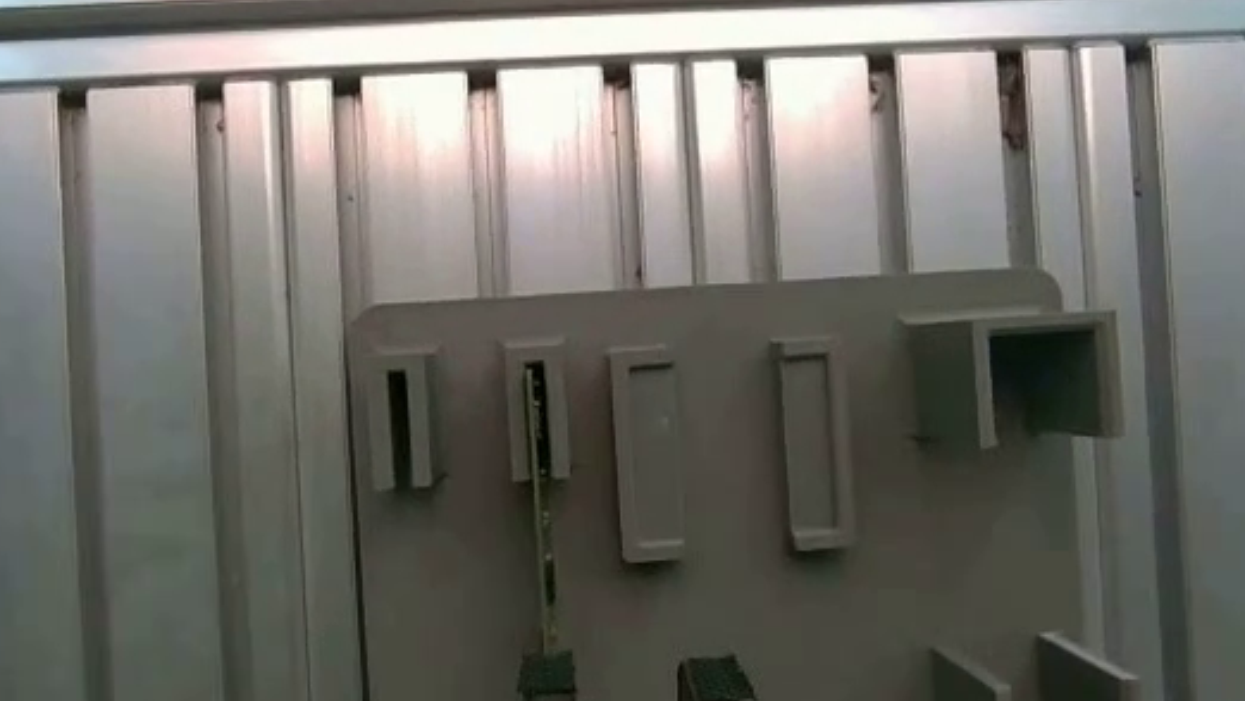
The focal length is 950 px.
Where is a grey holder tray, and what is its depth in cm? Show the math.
Pixel: (814, 475)
Endpoints: (366, 607), (1076, 567)
Apparent size = sqrt((1076 - 366)^2 + (607 - 567)^2) = 711 px
Real size: about 20.6 cm
Depth = focal length * real size / apparent size = 950 * 20.6 / 711 = 27.5 cm
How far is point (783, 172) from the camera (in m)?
0.28
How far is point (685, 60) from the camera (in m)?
0.28
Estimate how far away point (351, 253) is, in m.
0.28
